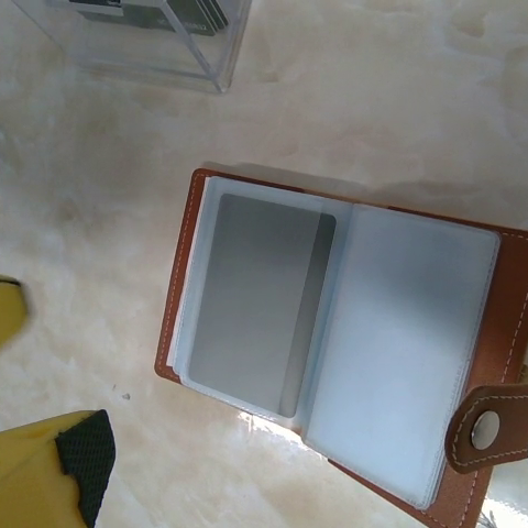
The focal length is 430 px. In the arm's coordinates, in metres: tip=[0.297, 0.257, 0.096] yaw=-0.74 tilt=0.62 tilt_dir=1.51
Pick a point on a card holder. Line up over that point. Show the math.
Card holder: pixel (399, 310)
Going straight down, the gripper lands at: (395, 373)
Gap right in the picture ≈ 0.002 m
Gap up in the picture ≈ 0.022 m
Picture right, in the arm's axes = (cos(yaw), sin(yaw)) = (cos(-0.74), sin(-0.74)) = (0.738, -0.674)
Picture up, in the arm's axes = (-sin(yaw), cos(yaw)) = (0.674, 0.738)
Move = gap right · picture right + gap up · picture up = 0.002 · (0.738, -0.674) + 0.022 · (0.674, 0.738) = (0.016, 0.015) m
New position = tip + move = (0.297, 0.257) + (0.016, 0.015) = (0.313, 0.272) m
Length of the move = √(0.016² + 0.015²) = 0.022 m
Lined up already (within 0.02 m)? 0.022 ≥ 0.02, so no
